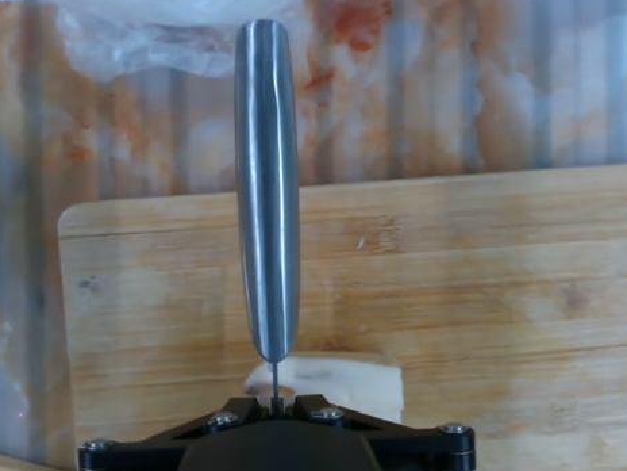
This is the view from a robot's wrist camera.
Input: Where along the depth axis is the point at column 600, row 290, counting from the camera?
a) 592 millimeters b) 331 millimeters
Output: b)
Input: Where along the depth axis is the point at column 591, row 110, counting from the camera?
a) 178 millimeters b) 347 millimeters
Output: b)
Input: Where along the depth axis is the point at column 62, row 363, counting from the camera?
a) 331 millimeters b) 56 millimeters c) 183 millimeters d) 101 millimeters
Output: a)
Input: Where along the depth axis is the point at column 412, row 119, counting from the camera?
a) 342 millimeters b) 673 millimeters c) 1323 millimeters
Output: a)
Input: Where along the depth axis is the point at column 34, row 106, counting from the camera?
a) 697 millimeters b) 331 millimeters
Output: b)
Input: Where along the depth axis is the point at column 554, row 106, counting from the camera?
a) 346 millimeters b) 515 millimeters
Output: a)
